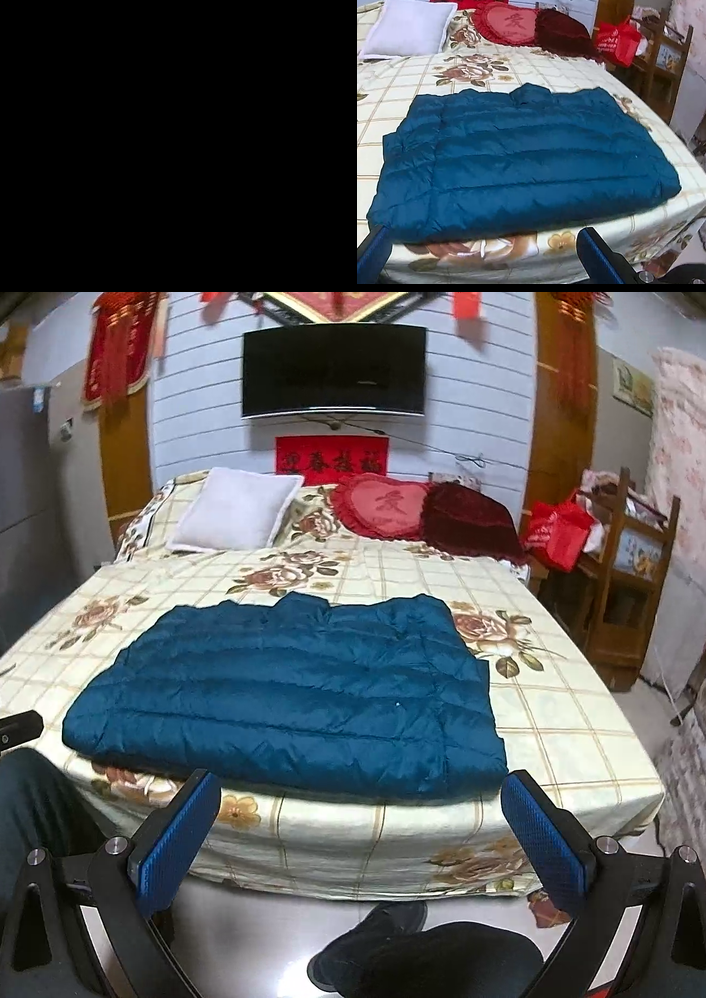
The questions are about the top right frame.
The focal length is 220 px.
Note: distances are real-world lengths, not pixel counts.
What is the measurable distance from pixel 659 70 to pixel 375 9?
5.668 ft

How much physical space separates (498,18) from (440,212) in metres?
1.285

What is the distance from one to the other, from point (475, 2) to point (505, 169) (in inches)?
52.20

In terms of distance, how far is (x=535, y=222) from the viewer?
239 mm

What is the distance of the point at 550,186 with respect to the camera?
0.255 metres

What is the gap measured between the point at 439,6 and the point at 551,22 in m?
0.708

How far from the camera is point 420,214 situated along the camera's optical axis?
201 mm

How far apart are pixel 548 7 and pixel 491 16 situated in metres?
0.416

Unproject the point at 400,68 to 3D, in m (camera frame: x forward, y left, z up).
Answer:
(0.716, 0.482, 0.301)

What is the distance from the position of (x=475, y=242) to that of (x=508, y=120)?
21.0 centimetres

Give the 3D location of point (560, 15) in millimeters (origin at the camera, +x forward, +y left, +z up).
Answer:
(1349, -237, 857)

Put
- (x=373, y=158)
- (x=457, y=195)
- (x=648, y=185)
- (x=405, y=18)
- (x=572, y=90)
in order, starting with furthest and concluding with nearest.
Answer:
(x=405, y=18), (x=572, y=90), (x=373, y=158), (x=648, y=185), (x=457, y=195)

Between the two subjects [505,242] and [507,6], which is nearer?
[505,242]

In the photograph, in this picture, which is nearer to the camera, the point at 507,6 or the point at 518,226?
the point at 518,226

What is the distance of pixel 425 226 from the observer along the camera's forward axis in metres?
0.197

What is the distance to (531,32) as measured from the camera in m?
1.249

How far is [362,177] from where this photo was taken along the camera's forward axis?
0.305 m

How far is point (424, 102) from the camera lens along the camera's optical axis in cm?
44.4

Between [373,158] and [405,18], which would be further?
[405,18]

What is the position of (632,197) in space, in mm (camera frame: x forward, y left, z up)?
(278, -141, -69)

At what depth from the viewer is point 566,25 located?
1.364m

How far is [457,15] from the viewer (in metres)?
1.130

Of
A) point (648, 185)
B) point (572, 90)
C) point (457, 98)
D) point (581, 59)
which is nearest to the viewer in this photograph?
point (648, 185)
